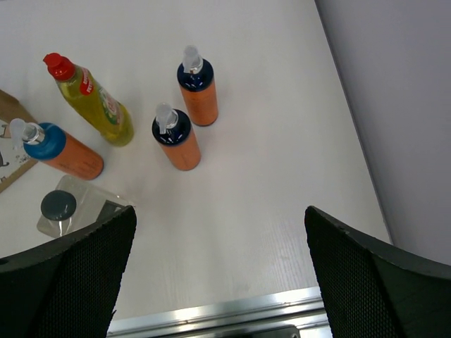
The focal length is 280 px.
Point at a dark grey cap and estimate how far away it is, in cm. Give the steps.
Position in the image: (58, 204)
Endpoints: (58, 190), (58, 220)
Apparent size = 220 - 190 = 30 px
Real size ~ 3.5 cm
Distance from the camera = focal length * real size / apparent size = 280 * 3.5 / 30 = 32.7 cm
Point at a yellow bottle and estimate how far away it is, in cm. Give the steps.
Position in the image: (87, 96)
Endpoints: (75, 110), (100, 86)
Apparent size = sqrt((100 - 75)**2 + (110 - 86)**2) = 35 px
Real size ~ 5.2 cm
Distance from the camera = focal length * real size / apparent size = 280 * 5.2 / 35 = 41.6 cm
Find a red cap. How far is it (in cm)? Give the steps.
Position in the image: (60, 67)
Endpoints: (51, 74), (66, 58)
Apparent size = sqrt((66 - 51)**2 + (74 - 58)**2) = 22 px
Real size ~ 2.7 cm
Distance from the camera = focal length * real size / apparent size = 280 * 2.7 / 22 = 34.4 cm
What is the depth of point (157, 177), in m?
0.504
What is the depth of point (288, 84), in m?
0.546
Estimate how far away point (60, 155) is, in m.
0.391
